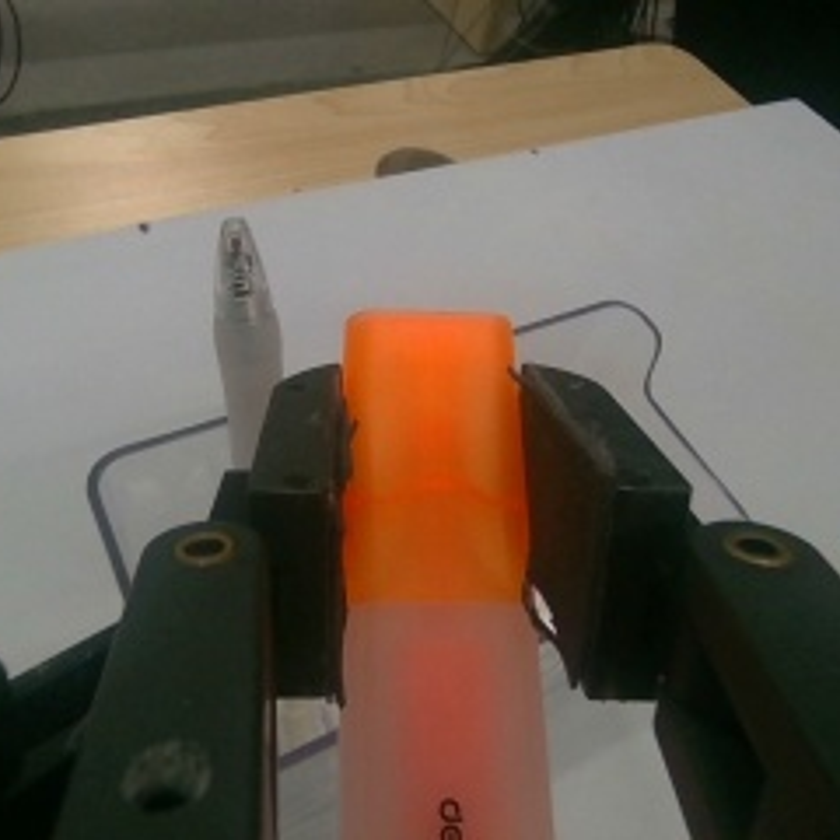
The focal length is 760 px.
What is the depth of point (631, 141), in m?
0.404
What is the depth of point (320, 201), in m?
0.340
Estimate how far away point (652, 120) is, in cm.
45.6
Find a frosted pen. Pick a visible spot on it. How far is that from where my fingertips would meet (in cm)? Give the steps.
Where the fingertips would meet: pixel (421, 433), depth ≈ 11.2 cm
Frosted pen: pixel (246, 327), depth ≈ 12.6 cm
Ahead = object depth − fingertip depth = 12.6 − 11.2 = 1.4 cm
Right of the fingertips ≈ -2.8 cm
Down from the fingertips ≈ -1.7 cm
Total distance = √(ahead² + right² + down²) = √(1.4² + (-2.8)² + (-1.7)²) = 3.6 cm
